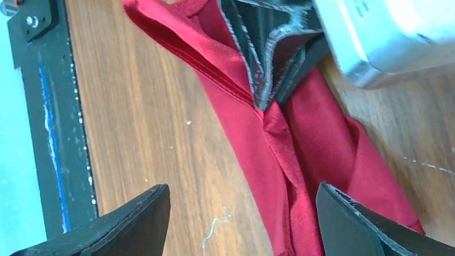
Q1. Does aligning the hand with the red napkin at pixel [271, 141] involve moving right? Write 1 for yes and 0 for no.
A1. 1

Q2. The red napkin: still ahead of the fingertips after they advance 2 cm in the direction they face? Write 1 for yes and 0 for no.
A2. 1

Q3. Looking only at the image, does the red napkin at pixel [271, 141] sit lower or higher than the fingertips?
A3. higher

